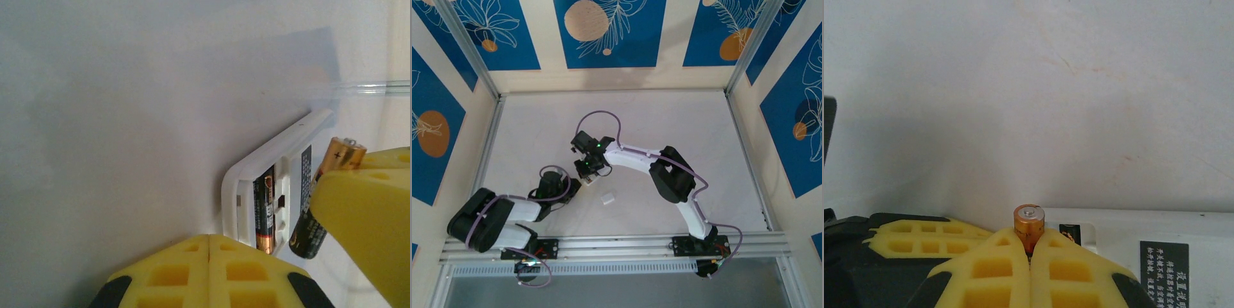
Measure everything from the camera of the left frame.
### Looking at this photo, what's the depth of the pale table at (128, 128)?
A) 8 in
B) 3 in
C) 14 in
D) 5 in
B

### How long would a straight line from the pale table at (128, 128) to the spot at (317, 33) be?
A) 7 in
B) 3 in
A

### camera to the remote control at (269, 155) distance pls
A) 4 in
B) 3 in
A

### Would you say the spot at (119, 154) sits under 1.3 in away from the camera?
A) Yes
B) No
B

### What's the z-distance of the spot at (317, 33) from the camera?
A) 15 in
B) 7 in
B

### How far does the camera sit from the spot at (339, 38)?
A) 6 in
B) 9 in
B

